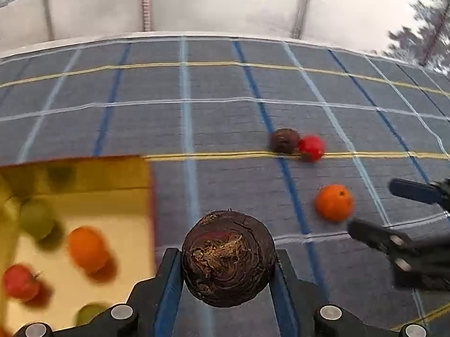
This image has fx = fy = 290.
Input: A list sorted from nearest to farthest from the camera puts the green fruit at (37, 216) before the dark brown wrinkled fruit at (227, 252). Is that order correct or wrong?
Output: wrong
Input: Sweeping your gaze from the left side of the picture, which of the dark brown wrinkled fruit at (227, 252) or the green fruit at (37, 216) would you notice earlier?
Output: the green fruit
Input: To get the dark brown wrinkled fruit at (227, 252) sharp after focusing on the red fruit at (21, 285), would the focus have to move closer in?
Output: yes
Input: Which side of centre, left or right, is the only one the green fruit at (37, 216) is present in?
Output: left
Input: In standard pixel coordinates, does the red fruit at (21, 285) have a smaller x-coordinate than the dark brown wrinkled fruit at (227, 252)?
Output: yes
